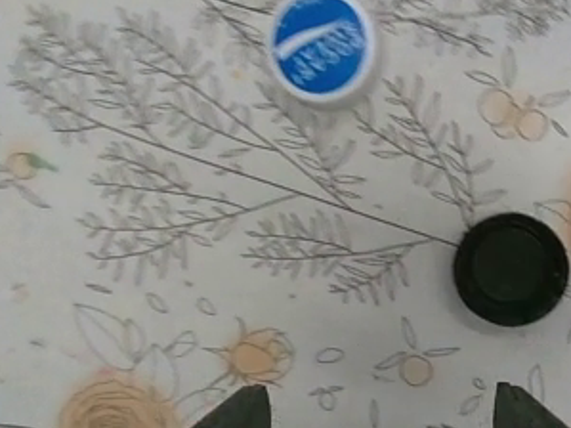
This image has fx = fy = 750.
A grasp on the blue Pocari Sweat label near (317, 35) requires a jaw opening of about 0.9 inches.
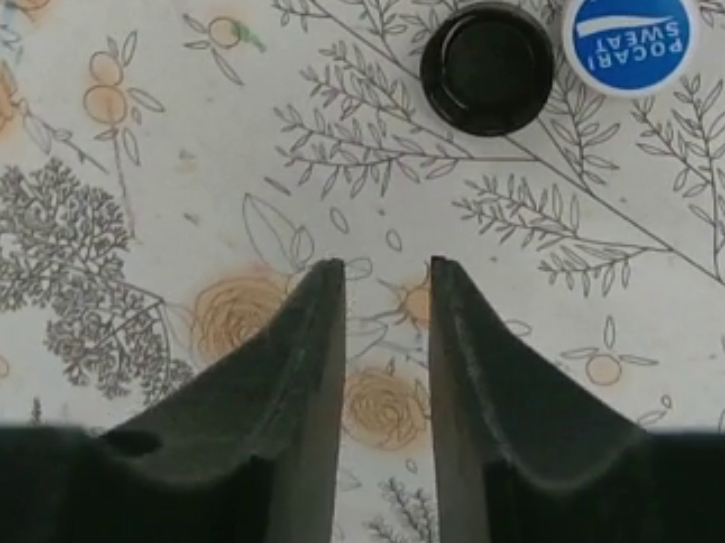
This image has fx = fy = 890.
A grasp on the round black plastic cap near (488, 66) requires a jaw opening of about 1.2 inches.
